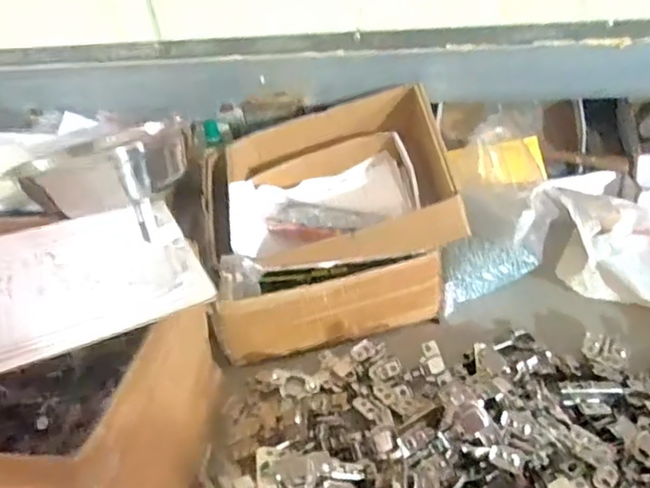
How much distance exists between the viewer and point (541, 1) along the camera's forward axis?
76.9 centimetres

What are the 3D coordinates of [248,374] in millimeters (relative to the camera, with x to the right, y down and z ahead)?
(-101, 173, 808)

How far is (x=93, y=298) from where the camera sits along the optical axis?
58.1cm

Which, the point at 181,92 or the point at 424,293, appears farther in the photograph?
the point at 181,92

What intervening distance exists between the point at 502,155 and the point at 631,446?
467 millimetres

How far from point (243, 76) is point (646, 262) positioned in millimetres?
639

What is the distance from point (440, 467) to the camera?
606 millimetres

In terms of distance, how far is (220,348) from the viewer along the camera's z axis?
83.0cm

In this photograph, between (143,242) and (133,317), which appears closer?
(133,317)

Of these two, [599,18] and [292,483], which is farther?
[599,18]

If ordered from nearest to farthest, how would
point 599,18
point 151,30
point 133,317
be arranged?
1. point 133,317
2. point 599,18
3. point 151,30

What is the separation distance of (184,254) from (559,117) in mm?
778

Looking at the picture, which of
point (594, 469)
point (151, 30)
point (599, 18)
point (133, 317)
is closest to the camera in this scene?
point (133, 317)

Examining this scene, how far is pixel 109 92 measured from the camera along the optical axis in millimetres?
946

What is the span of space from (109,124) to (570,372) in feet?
2.558

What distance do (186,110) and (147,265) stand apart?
1.318ft

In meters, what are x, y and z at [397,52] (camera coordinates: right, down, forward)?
(0.102, -0.270, 0.840)

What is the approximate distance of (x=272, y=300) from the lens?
30.48 inches

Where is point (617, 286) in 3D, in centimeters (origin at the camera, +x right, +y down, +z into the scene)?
(41.2, 5.9, 84.4)

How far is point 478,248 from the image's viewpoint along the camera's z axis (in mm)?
899

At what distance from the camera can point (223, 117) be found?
93.8 cm

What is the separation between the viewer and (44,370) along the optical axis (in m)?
0.584

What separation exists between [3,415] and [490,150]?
28.85 inches
